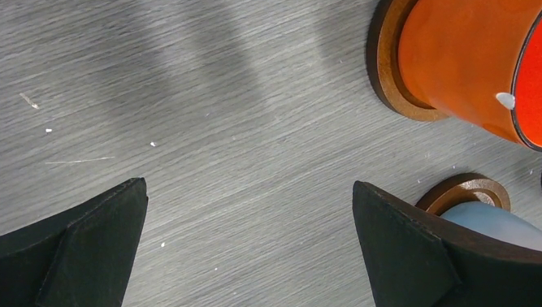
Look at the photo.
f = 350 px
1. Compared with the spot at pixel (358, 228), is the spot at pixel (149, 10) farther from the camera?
yes
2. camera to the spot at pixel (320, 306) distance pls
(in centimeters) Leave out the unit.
31.1
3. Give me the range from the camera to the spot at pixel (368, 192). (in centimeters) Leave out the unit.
13.1
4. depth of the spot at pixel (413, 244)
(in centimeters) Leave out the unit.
9.6
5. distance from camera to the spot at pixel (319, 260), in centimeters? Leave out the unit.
28.9
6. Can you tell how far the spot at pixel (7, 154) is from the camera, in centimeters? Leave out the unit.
18.3
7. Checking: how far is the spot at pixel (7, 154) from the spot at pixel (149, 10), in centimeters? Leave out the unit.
11.0
